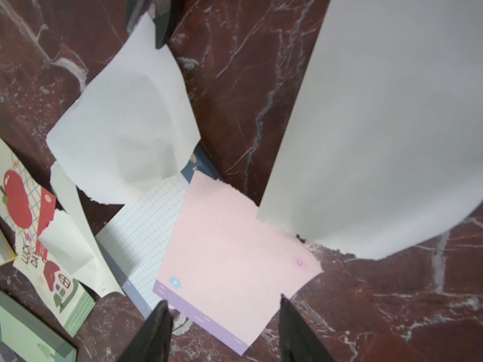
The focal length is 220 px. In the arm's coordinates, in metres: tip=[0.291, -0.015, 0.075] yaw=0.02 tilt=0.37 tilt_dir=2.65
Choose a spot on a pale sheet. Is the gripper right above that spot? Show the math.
Pale sheet: pixel (122, 139)
Spot straight below the gripper: (249, 246)
Gap right in the picture ≈ -0.089 m
Gap up in the picture ≈ 0.063 m
Picture right, in the arm's axes = (cos(yaw), sin(yaw)) = (cos(0.02), sin(0.02)) = (1.000, 0.020)
Picture up, in the arm's axes = (-sin(yaw), cos(yaw)) = (-0.020, 1.000)
Move = gap right · picture right + gap up · picture up = -0.089 · (1.000, 0.020) + 0.063 · (-0.020, 1.000) = (-0.090, 0.061) m
Target = tip + move = (0.291, -0.015) + (-0.090, 0.061) = (0.201, 0.046) m
Length of the move = √((-0.090)² + 0.061²) = 0.109 m
Lined up (within 0.02 m)? 0.109 ≥ 0.02, so no
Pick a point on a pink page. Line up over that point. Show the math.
Pink page: pixel (233, 261)
Spot straight below the gripper: (249, 246)
Gap right in the picture ≈ -0.011 m
Gap up in the picture ≈ -0.014 m
Picture right, in the arm's axes = (cos(yaw), sin(yaw)) = (cos(0.02), sin(0.02)) = (1.000, 0.020)
Picture up, in the arm's axes = (-sin(yaw), cos(yaw)) = (-0.020, 1.000)
Move = gap right · picture right + gap up · picture up = -0.011 · (1.000, 0.020) + (-0.014) · (-0.020, 1.000) = (-0.011, -0.014) m
Target = tip + move = (0.291, -0.015) + (-0.011, -0.014) = (0.280, -0.029) m
Length of the move = √((-0.011)² + (-0.014)²) = 0.018 m
Lined up to begin with (within 0.02 m)? 0.018 < 0.02, so yes
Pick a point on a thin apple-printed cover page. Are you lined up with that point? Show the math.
Thin apple-printed cover page: pixel (22, 202)
Spot straight below the gripper: (249, 246)
Gap right in the picture ≈ -0.237 m
Gap up in the picture ≈ -0.001 m
Picture right, in the arm's axes = (cos(yaw), sin(yaw)) = (cos(0.02), sin(0.02)) = (1.000, 0.020)
Picture up, in the arm's axes = (-sin(yaw), cos(yaw)) = (-0.020, 1.000)
Move = gap right · picture right + gap up · picture up = -0.237 · (1.000, 0.020) + (-0.001) · (-0.020, 1.000) = (-0.237, -0.006) m
Target = tip + move = (0.291, -0.015) + (-0.237, -0.006) = (0.054, -0.021) m
Length of the move = √((-0.237)² + (-0.006)²) = 0.237 m
Lined up (within 0.02 m)? 0.237 ≥ 0.02, so no
